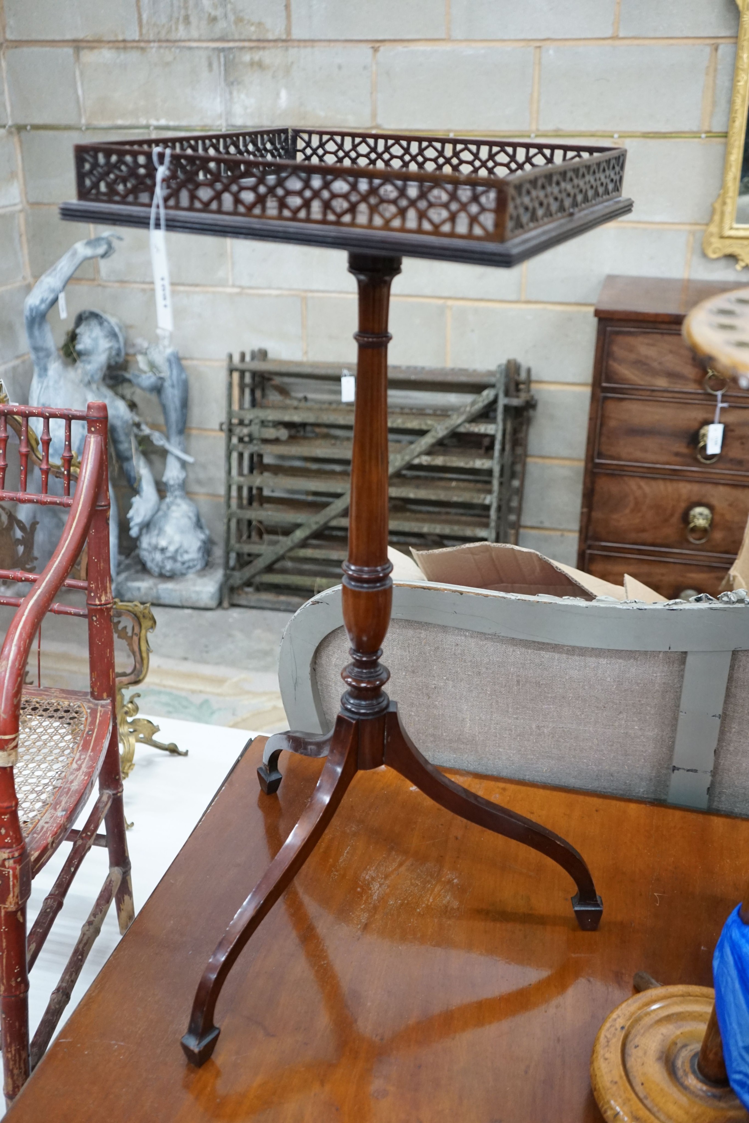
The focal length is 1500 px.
Input: What's the span of the table top at (361,189) along its longest direction? [millimeters] A rough figure will do.
Output: 383 millimeters
Input: How long is the string attached to tag at (161,251)? [millimeters] A rough figure will do.
Output: 143 millimeters
Input: What is the maximum extent of the turned column pedestal at (362,680)? [millimeters] A rough figure will do.
Output: 655 millimeters
